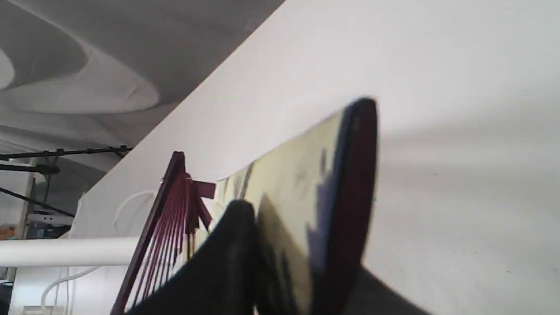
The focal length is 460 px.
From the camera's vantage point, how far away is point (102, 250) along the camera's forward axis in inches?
18.79

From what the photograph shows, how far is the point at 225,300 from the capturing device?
72mm

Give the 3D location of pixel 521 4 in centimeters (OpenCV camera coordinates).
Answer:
(14.4, -9.1, 27.3)

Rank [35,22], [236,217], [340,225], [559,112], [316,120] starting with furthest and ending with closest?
[35,22], [316,120], [559,112], [236,217], [340,225]

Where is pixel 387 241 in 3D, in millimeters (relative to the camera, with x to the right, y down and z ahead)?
(73, 57, 318)

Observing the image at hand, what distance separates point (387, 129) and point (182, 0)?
575 mm

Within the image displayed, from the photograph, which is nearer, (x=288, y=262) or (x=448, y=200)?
(x=288, y=262)

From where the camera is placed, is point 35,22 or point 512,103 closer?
point 512,103

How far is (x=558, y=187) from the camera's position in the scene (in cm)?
23.7

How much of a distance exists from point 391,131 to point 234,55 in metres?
0.296

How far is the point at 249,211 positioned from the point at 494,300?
199 millimetres

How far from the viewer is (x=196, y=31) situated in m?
0.870

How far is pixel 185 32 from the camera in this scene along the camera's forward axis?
2.869 ft

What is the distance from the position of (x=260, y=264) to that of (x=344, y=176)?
0.037m

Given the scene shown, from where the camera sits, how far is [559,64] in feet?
0.814

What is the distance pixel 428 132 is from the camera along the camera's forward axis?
30.8cm

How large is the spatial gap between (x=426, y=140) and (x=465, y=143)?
0.093 feet

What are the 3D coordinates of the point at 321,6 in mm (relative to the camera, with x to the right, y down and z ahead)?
(41, -147, 442)

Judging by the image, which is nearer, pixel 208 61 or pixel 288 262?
pixel 288 262

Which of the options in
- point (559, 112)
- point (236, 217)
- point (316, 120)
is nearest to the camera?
point (236, 217)

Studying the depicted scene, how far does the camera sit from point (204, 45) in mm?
912

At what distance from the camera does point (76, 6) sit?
803mm

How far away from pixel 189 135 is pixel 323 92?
10.91 inches
